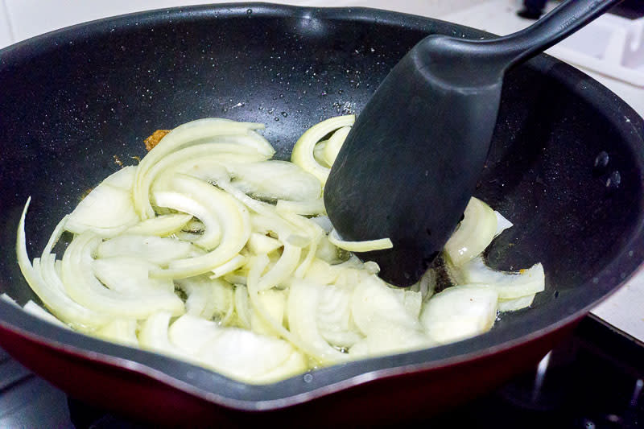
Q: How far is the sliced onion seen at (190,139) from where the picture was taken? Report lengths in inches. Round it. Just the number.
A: 17
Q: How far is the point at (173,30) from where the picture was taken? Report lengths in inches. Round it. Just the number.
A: 17
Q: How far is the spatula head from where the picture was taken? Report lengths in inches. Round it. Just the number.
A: 15
